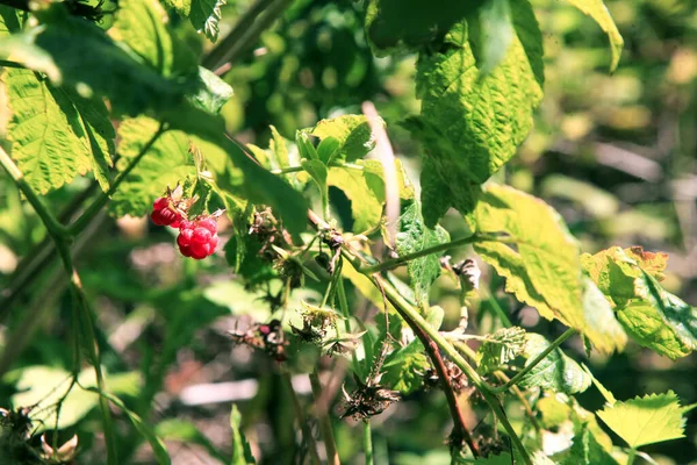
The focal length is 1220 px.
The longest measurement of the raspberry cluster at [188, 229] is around 1.0 inches.
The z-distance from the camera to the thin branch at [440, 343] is 15.3 inches.
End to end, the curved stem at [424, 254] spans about 1.7 inches.
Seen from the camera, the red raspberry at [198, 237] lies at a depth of 16.3 inches.
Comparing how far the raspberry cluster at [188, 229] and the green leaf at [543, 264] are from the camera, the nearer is the green leaf.
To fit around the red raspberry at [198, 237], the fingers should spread 0.6 inches.
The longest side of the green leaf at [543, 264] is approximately 2.2 inches.
